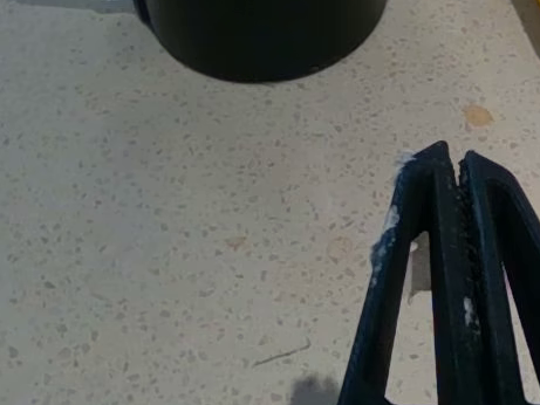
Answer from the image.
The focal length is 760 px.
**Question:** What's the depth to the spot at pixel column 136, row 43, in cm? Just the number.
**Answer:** 42

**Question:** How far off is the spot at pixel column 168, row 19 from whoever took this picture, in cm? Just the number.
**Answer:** 39

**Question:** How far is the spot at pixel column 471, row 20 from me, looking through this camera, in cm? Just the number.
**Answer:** 41

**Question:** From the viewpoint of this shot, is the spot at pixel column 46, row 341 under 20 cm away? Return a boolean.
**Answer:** false

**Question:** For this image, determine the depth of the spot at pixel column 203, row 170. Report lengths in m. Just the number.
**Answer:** 0.38

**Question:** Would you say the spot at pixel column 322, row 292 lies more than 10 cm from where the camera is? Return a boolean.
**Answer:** true

